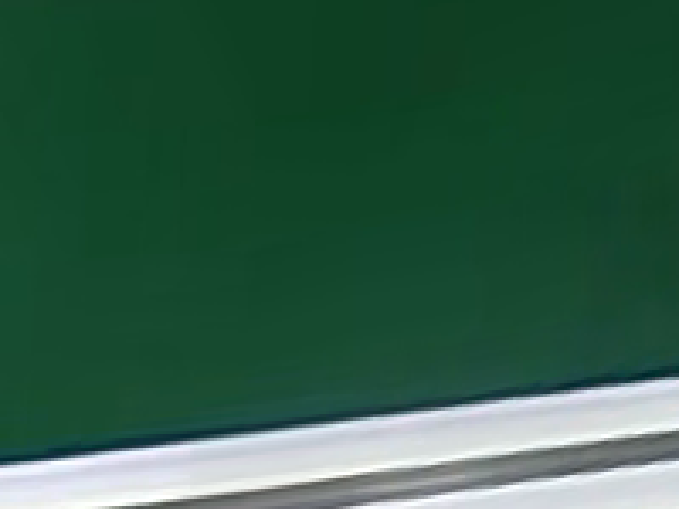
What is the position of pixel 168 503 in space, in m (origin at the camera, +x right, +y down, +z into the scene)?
(-0.033, 0.048, 0.450)

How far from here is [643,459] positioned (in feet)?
1.540

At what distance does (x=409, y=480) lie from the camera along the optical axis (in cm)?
45.8

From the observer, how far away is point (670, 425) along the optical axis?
0.478 m

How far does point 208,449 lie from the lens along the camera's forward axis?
1.503 ft

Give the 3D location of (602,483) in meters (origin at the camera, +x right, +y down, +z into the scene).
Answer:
(0.053, 0.046, 0.461)

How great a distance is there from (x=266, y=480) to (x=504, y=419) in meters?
0.053

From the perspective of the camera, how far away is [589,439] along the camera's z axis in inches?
18.59

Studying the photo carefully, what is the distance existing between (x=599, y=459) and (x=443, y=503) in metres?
0.036

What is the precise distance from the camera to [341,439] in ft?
1.527

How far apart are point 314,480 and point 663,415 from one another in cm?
7.7

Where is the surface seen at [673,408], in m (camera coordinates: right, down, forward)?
(0.070, 0.032, 0.482)

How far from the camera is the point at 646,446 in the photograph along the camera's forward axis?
0.472 meters

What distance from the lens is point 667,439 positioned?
0.474 m

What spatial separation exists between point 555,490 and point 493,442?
0.017 metres

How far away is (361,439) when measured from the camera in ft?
1.531
